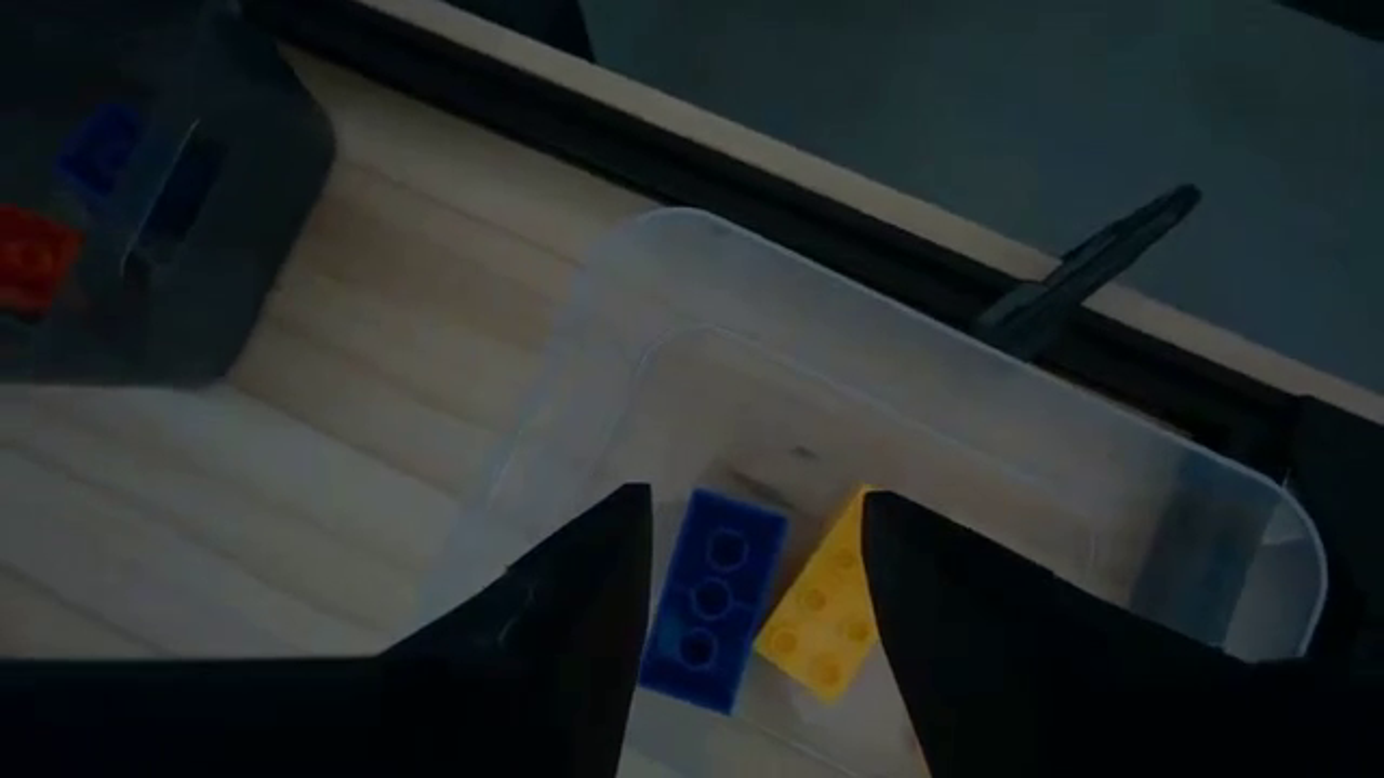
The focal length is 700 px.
Query: How wide does the blue brick located at (727,547) measure? Use a full sentence.
Result: The breadth of the blue brick located at (727,547) is about 1.2 in.
Query: Give me the depth of the blue brick located at (727,547). Use a full sentence.
Result: From the lens, the blue brick located at (727,547) is about 8.8 in away.
Query: real length of the blue brick located at (727,547)? Use a full sentence.
Result: The overall length of the blue brick located at (727,547) works out to 2.5 in.
Query: I'd like to know the distance between the blue brick located at (727,547) and the yellow brick located at (818,636). Use a full sentence.
Result: As the crow flies, the blue brick located at (727,547) to the yellow brick located at (818,636) is 1.6 in.
